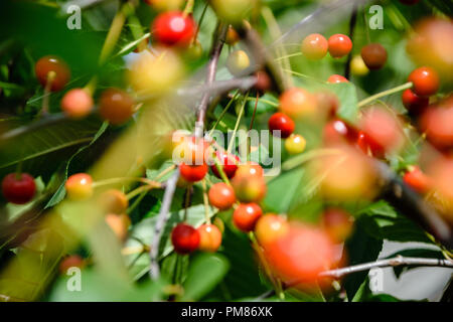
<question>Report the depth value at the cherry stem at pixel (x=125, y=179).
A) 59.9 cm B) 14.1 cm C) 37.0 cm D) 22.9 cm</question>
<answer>C) 37.0 cm</answer>
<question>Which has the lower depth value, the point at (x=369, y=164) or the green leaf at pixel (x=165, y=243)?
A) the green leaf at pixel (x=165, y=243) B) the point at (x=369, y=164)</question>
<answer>B) the point at (x=369, y=164)</answer>
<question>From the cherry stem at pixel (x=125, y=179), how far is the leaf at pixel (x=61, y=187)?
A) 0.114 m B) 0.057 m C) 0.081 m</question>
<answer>A) 0.114 m</answer>
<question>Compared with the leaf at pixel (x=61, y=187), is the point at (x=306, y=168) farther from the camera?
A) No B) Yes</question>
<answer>A) No</answer>
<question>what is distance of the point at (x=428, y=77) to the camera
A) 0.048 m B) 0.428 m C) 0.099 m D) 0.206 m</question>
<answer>B) 0.428 m</answer>
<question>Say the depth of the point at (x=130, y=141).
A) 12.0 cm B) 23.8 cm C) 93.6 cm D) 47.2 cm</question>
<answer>D) 47.2 cm</answer>
